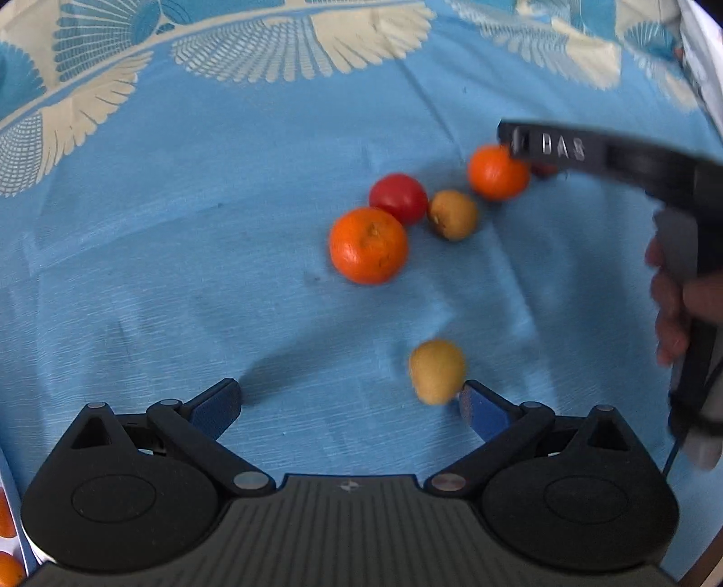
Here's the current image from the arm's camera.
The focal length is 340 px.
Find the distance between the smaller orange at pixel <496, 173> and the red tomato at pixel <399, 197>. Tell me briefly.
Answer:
Estimated: 57 mm.
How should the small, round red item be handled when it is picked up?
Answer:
It should be grasped gently to avoid crushing or bruising it.
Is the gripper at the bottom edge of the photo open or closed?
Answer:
Open
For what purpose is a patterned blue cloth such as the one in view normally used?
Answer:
Covering a table
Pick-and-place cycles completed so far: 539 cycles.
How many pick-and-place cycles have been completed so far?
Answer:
A total of 539 cycles have been completed so far.
